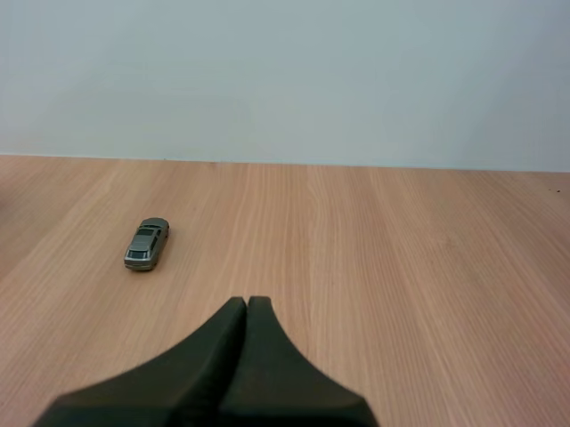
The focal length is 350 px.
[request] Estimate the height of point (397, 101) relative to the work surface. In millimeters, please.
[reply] around 92 millimeters
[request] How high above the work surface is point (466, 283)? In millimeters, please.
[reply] around 0 millimeters
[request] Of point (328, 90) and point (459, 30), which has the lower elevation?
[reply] point (328, 90)
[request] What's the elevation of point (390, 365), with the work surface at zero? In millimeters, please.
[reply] around 0 millimeters
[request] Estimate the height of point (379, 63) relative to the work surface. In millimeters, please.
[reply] around 136 millimeters
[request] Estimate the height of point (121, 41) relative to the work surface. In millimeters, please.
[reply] around 154 millimeters
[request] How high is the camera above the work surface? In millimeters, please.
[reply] around 222 millimeters
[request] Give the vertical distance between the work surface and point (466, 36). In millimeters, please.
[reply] around 168 millimeters
